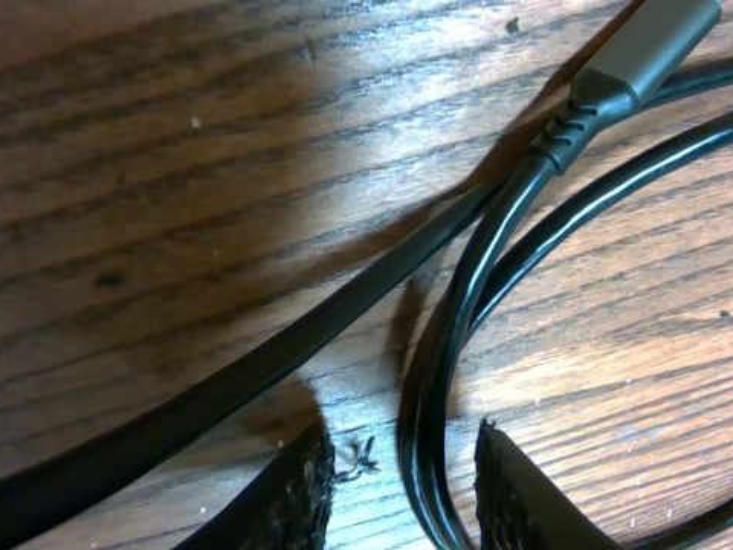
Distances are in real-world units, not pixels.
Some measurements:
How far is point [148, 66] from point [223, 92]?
0.4 in
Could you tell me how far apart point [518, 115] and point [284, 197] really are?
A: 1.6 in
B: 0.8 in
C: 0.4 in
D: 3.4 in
A
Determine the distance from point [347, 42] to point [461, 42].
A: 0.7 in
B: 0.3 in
A
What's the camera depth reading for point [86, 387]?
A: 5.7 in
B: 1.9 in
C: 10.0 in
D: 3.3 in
D
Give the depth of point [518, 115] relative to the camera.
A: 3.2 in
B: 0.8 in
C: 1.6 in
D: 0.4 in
A
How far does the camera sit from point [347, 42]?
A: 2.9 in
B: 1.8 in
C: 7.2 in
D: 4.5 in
A
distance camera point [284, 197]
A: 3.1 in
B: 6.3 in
A
